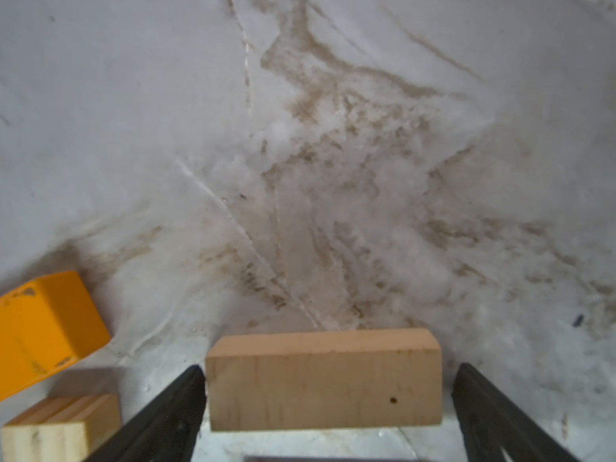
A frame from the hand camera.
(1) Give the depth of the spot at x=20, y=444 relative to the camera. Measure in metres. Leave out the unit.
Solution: 0.099
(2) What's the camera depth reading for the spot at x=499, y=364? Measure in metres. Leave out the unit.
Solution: 0.093
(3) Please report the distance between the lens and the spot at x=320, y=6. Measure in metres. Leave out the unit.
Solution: 0.090
